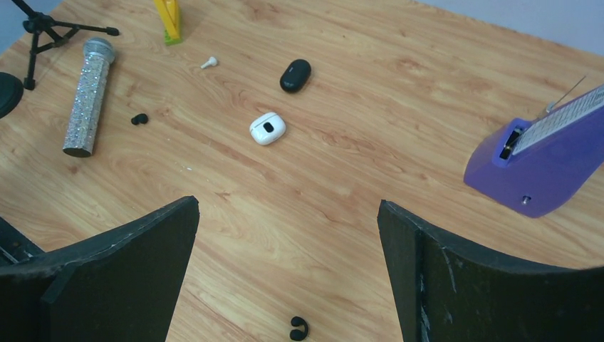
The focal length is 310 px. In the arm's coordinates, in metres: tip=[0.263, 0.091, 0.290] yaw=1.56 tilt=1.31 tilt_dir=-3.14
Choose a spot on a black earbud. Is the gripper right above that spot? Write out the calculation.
Black earbud: pixel (298, 328)
Spot straight below the gripper: (310, 271)
Offset right in the image ≈ -0.015 m
Offset up in the image ≈ -0.067 m
Image right, in the arm's axes = (cos(yaw), sin(yaw)) = (cos(1.56), sin(1.56)) = (0.011, 1.000)
Image up, in the arm's axes = (-sin(yaw), cos(yaw)) = (-1.000, 0.011)
Move = offset right * image right + offset up * image up = -0.015 * (0.011, 1.000) + (-0.067) * (-1.000, 0.011) = (0.067, -0.016) m
Target = tip + move = (0.263, 0.091) + (0.067, -0.016) = (0.330, 0.075) m
Length of the move = sqrt(0.067^2 + (-0.016)^2) = 0.069 m
Lined up (within 0.02 m)? 0.069 >= 0.02, so no
